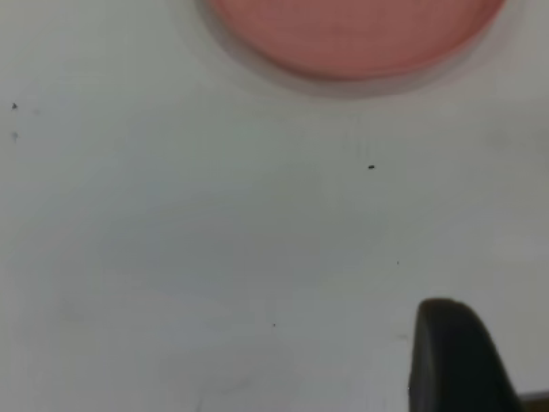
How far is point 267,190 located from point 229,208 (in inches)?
0.94

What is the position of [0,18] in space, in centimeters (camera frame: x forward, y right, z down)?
(50.8, -17.0, -11.7)

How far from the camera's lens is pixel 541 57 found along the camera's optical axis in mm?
504

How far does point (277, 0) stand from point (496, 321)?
0.23 m

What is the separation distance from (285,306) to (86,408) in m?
0.11

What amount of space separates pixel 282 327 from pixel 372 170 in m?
0.10

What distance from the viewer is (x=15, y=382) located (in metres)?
0.42

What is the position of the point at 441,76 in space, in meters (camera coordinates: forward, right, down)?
(0.497, 0.099, -0.077)

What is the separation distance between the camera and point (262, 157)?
1.553ft

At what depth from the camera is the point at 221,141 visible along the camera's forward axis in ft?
1.57

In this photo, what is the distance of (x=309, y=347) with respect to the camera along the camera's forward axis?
431 mm

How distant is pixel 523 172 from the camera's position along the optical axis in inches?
18.64

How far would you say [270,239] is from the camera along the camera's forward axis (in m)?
0.45

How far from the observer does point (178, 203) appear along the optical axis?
46.1cm

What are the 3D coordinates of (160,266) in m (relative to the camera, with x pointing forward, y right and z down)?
(0.446, -0.061, 0.033)

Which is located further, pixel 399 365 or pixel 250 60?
pixel 250 60

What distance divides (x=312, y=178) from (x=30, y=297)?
166 millimetres

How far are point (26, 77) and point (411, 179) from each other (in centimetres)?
23.5

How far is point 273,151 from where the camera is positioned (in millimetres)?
475
